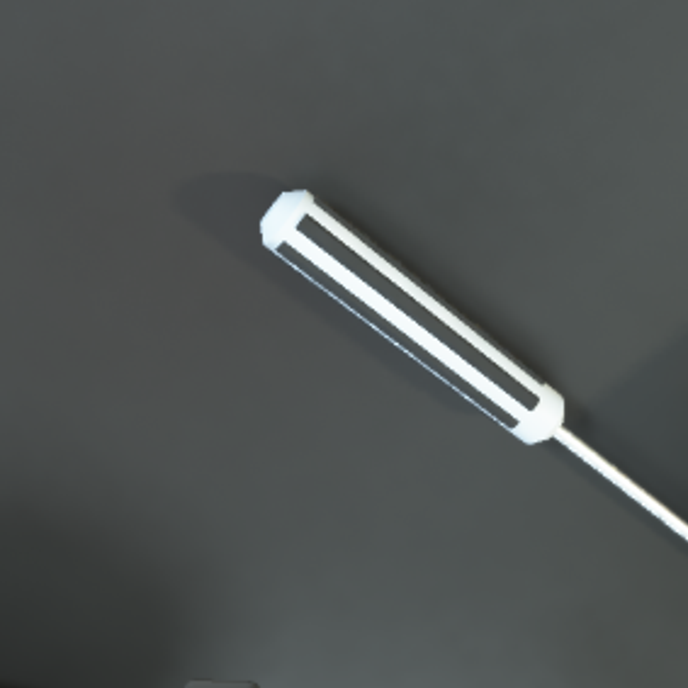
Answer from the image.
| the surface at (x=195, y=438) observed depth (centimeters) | 21.0 |
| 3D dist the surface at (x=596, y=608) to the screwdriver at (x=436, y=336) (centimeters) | 11.1 |
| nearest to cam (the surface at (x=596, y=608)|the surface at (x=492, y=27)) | surface at (x=492, y=27) |
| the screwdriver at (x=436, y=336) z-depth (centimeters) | 16.9 |
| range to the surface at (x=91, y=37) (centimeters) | 16.1 |
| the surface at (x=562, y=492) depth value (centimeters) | 20.5 |
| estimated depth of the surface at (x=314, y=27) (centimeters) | 15.4 |
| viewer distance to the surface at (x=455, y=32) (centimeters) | 15.0 |
